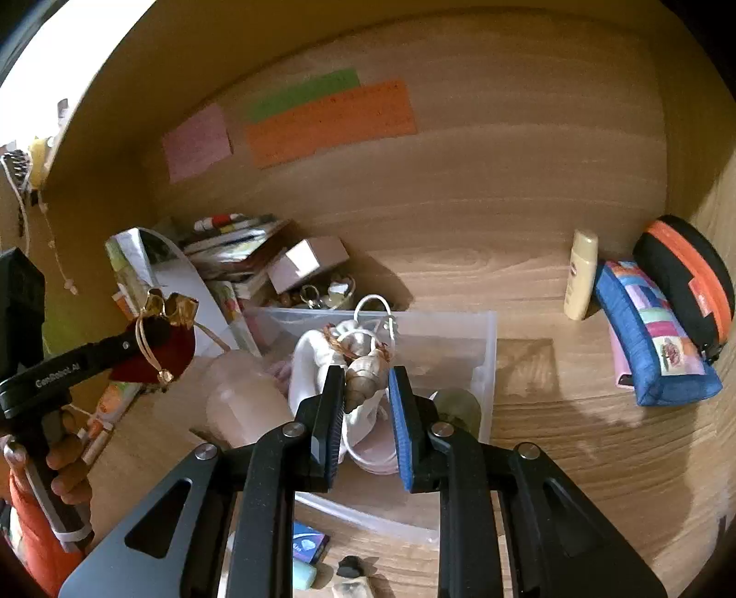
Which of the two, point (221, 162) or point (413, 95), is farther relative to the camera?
point (221, 162)

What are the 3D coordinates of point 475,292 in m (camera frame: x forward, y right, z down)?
(0.337, 0.141, -0.016)

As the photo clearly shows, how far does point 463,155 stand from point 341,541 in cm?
35.9

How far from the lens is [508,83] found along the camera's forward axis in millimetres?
190

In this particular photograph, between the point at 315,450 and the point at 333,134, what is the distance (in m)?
0.312

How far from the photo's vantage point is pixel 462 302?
0.348 m

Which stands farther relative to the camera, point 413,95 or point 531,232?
point 531,232

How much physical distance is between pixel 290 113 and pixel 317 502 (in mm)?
364

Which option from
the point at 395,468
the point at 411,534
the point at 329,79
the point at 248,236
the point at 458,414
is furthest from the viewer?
the point at 248,236

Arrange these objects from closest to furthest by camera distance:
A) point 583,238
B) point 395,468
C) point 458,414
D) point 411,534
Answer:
point 411,534
point 458,414
point 395,468
point 583,238

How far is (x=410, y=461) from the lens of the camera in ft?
0.220

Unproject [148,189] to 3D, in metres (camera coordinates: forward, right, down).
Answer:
(0.384, -0.401, -0.215)

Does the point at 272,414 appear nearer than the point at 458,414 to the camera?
No

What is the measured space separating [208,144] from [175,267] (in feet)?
0.618

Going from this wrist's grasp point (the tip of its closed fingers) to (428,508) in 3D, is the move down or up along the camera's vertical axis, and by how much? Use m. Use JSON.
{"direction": "down", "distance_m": 0.105}

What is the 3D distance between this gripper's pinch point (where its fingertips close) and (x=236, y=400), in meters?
0.104

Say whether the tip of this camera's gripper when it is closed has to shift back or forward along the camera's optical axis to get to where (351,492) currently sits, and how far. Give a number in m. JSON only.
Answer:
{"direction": "forward", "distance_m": 0.051}

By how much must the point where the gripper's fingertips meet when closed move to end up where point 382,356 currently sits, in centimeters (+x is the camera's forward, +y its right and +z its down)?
(2.1, 0.9, -0.9)

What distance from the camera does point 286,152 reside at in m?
0.302

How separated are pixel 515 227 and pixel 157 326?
0.349 meters

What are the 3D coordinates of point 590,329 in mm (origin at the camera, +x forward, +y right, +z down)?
(245, 258, 28)

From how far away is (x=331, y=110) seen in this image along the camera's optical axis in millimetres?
260

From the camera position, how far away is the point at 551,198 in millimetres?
244

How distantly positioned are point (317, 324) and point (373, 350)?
0.459ft

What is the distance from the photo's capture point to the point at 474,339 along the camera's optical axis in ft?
0.717

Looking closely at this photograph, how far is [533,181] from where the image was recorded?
24.2 cm

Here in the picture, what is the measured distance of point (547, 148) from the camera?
0.707 feet
